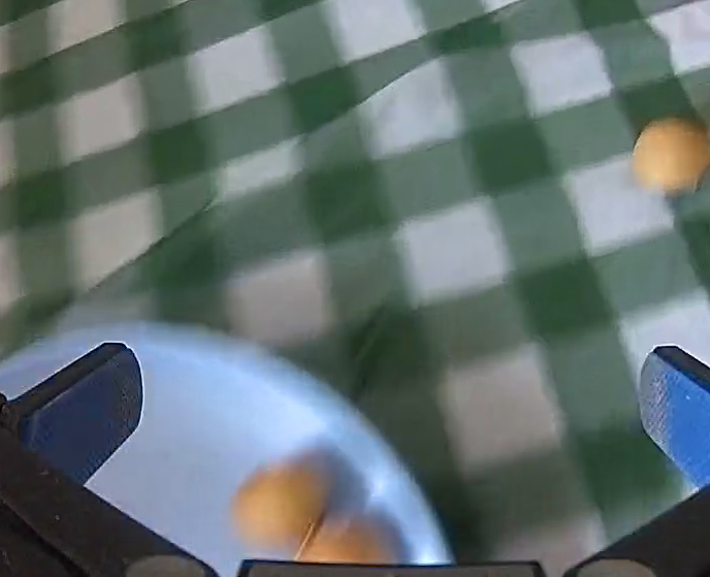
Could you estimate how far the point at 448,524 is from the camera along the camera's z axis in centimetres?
21.6

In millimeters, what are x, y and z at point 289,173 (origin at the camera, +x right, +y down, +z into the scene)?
(-23, -40, 265)

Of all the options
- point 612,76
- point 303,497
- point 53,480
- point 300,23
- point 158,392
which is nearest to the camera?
point 53,480

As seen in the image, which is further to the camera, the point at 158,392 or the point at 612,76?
the point at 612,76

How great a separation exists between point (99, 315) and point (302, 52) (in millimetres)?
125

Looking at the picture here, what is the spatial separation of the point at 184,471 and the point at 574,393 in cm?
12.0

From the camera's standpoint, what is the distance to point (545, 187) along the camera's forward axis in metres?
0.250

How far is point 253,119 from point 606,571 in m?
0.239

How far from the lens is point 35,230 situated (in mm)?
275

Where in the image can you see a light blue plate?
(232, 406)

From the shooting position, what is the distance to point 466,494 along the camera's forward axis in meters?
0.219

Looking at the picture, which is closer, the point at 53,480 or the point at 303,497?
the point at 53,480

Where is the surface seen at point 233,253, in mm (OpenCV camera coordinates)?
(-41, -11, 258)

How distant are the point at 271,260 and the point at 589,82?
13.0cm

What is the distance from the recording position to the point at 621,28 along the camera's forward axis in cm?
26.6

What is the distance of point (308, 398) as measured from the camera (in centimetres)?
21.4

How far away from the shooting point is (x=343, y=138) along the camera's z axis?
0.267m

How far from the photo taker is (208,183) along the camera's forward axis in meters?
0.271
